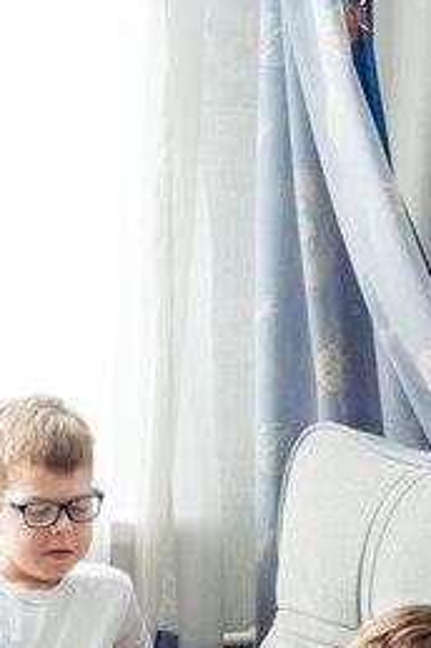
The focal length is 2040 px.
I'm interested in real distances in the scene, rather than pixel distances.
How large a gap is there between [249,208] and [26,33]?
537 mm

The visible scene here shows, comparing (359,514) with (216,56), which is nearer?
(359,514)

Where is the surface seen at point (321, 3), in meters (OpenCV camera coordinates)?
(0.17, -0.50, 3.23)

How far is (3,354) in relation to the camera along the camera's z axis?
3214 millimetres

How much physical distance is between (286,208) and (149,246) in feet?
0.81

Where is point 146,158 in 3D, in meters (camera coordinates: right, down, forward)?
(-0.11, -0.27, 3.30)

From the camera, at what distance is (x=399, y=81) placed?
3.61 m

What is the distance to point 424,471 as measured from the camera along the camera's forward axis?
2.91 meters

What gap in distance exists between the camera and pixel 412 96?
3568 mm

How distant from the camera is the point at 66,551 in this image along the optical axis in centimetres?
290

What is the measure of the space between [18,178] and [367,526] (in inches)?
31.7

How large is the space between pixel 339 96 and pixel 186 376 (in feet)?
1.74

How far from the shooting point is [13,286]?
3.22 m

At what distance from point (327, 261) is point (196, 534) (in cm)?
50

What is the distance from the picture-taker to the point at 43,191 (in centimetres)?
325

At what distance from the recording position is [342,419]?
338 cm

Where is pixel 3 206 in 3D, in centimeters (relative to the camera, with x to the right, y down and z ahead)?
(-33, -18, 321)

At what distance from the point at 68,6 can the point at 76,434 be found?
0.76m

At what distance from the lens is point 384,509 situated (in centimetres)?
290
